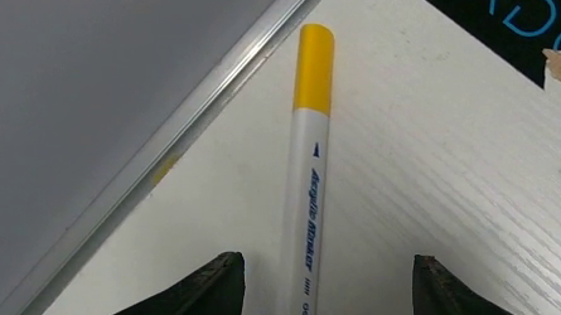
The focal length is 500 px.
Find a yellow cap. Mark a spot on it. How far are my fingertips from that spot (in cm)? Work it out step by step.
Where the fingertips would meet: at (325, 265), depth: about 14.9 cm
Yellow cap: at (315, 54), depth: about 17.2 cm
Ahead = object depth - fingertip depth = 17.2 - 14.9 = 2.3 cm
Right of the fingertips: about -0.4 cm
Down from the fingertips: about -7.1 cm
Straight-line distance = sqrt(ahead^2 + right^2 + down^2) = sqrt(2.3^2 + (-0.4)^2 + (-7.1)^2) = 7.5 cm
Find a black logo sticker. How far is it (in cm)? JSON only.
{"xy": [520, 4], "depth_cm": 16.6}
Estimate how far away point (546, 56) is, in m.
0.162
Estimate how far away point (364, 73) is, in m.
0.173
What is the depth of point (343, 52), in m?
0.176
